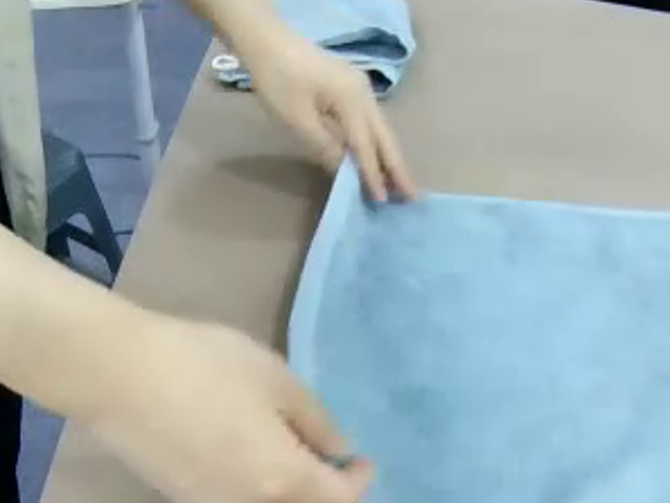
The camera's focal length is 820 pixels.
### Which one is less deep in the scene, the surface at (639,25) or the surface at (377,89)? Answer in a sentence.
In this photo, of the surface at (639,25) and the surface at (377,89), the one closer to the camera is the surface at (377,89).

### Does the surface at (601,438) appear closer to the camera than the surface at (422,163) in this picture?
Yes

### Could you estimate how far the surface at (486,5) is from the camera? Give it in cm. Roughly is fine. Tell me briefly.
The scene depth at the surface at (486,5) is 96 cm.

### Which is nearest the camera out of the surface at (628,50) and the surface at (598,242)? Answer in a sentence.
Measured from the camera, the closer of the surface at (628,50) and the surface at (598,242) is the surface at (598,242).

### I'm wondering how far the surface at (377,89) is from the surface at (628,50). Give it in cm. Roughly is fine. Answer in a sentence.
The segment joining the surface at (628,50) and the surface at (377,89) has a length of 32 cm.

